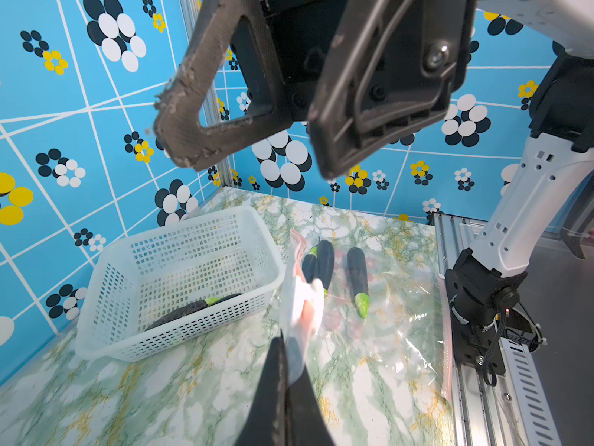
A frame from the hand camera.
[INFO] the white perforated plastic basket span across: 10.2 inches
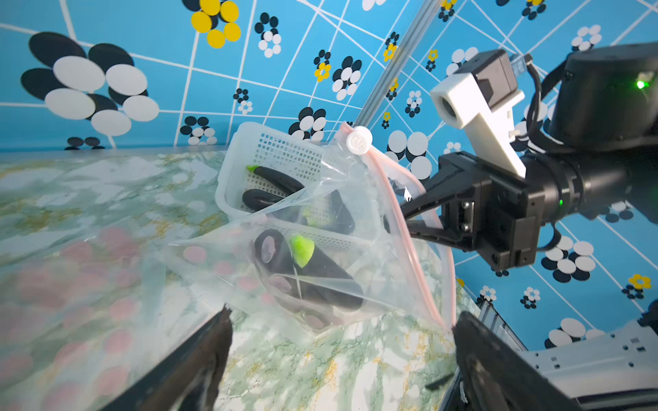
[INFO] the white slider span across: 0.6 inches
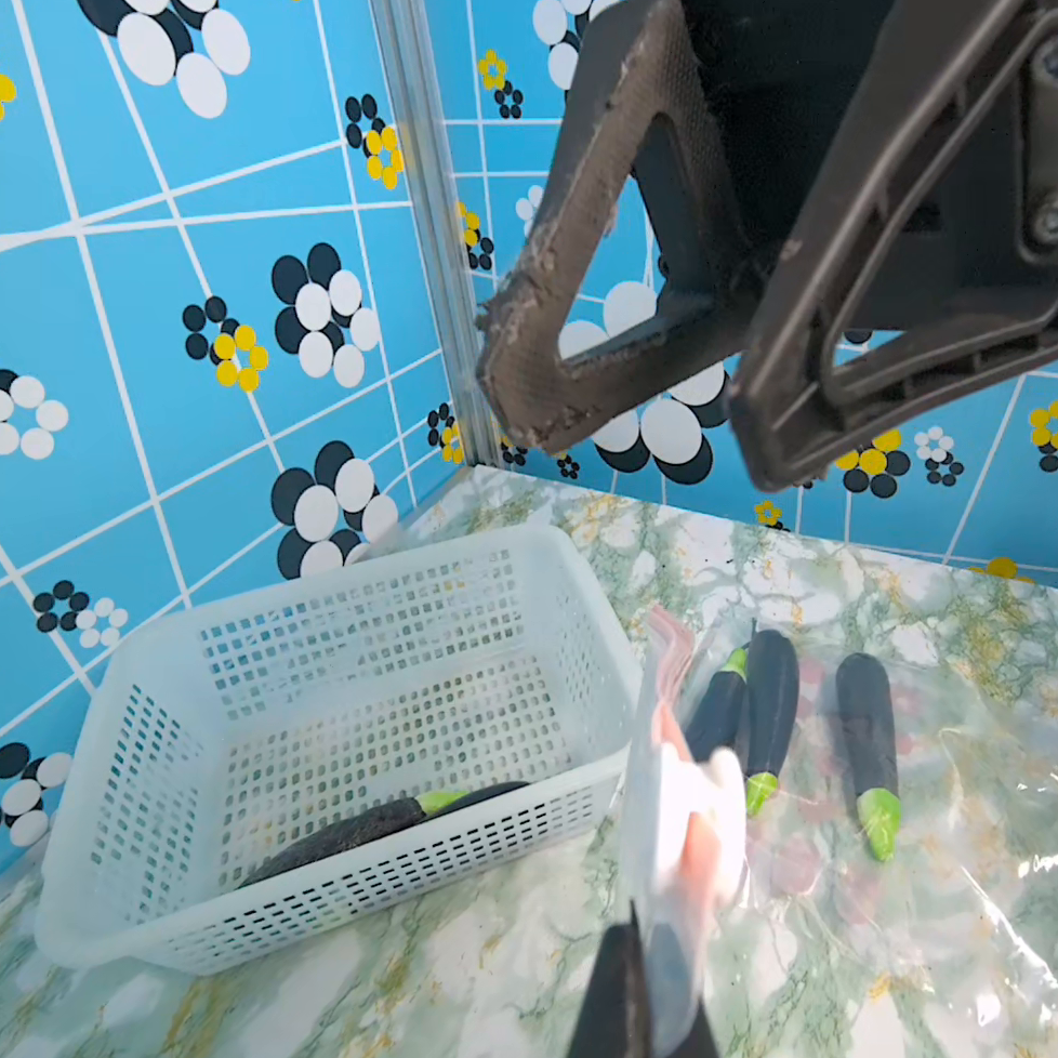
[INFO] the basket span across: 10.1 inches
